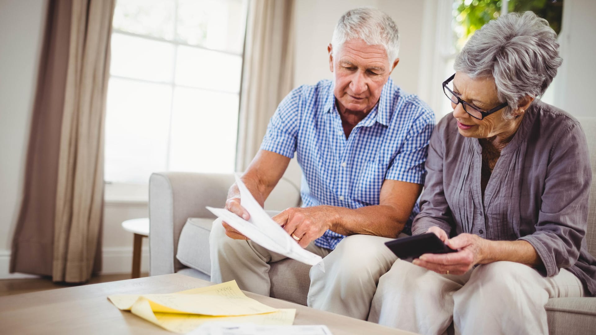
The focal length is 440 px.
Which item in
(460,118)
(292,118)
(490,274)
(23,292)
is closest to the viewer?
(490,274)

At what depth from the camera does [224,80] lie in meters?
3.43

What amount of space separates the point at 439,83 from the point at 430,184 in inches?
97.7

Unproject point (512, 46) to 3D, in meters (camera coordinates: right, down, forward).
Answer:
(0.53, -0.30, 1.08)

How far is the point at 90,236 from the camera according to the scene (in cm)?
272

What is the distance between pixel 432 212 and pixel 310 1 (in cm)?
279

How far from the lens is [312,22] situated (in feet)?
12.0

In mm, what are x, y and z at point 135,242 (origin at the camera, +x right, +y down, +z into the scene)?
(-834, 384, 2262)

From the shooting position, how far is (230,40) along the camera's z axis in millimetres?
3420

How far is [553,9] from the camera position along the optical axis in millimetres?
2699

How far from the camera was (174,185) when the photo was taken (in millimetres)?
1829

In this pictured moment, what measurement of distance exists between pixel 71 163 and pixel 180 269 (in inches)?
50.5

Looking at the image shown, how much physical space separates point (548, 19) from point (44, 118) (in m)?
3.12

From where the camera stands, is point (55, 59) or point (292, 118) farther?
point (55, 59)

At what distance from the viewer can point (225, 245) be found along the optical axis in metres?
1.37

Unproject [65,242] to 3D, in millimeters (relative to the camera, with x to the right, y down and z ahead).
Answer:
(-1392, 451, 2637)

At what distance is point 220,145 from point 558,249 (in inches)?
108

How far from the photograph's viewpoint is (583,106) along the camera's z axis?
8.06 feet

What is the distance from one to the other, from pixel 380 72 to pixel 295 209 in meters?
0.64

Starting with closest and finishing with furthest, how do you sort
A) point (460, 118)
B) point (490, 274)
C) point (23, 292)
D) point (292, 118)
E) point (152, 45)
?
point (490, 274) < point (460, 118) < point (292, 118) < point (23, 292) < point (152, 45)

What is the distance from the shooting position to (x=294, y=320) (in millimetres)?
808

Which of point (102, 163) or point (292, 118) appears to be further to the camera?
point (102, 163)

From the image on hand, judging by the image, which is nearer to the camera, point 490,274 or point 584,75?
point 490,274
